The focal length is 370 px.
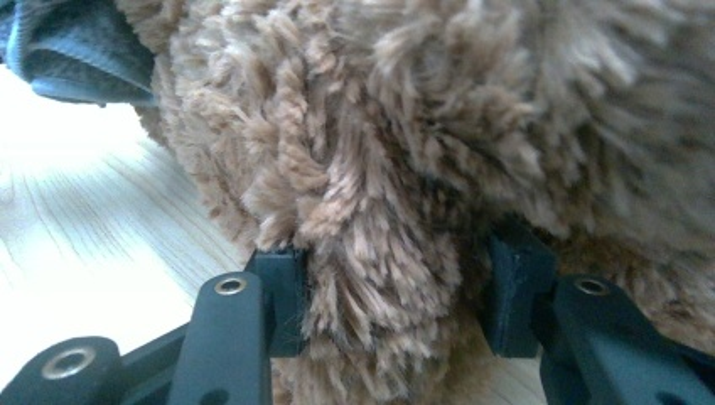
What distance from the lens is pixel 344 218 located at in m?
0.07

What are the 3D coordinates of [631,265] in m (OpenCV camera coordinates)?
(0.066, 0.015, 0.088)

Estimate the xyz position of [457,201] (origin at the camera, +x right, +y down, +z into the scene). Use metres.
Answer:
(0.021, 0.000, 0.077)

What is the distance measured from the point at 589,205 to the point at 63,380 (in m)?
0.09

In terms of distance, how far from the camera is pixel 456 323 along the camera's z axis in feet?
0.26

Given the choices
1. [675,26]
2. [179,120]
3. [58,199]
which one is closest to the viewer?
[675,26]

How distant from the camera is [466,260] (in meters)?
0.08

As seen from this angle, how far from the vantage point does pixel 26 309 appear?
16.0 cm

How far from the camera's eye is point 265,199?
0.262 ft

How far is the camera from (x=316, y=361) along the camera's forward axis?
0.261 feet

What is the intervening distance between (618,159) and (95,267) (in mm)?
206

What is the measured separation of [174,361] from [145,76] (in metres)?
0.11

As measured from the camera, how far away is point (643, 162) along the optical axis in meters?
0.06

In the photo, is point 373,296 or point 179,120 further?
point 179,120

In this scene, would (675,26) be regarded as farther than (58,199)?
No

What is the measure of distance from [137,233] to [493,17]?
192mm

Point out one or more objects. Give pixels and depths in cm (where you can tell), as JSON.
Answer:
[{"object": "grey cloth", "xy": [68, 51]}, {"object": "brown plush toy", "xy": [380, 253], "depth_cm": 7.3}]

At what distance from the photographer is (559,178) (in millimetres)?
69
